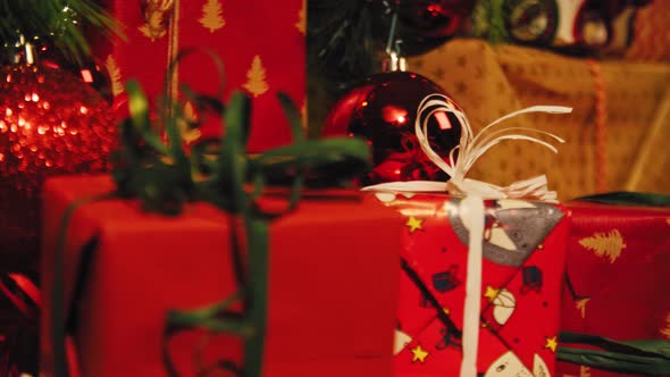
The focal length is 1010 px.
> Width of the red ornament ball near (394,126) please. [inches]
3.0 inches.
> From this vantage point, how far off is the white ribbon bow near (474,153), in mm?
540 millimeters.
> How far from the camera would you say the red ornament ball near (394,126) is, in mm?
588 millimeters.
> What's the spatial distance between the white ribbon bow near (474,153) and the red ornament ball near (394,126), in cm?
6.5 centimeters.
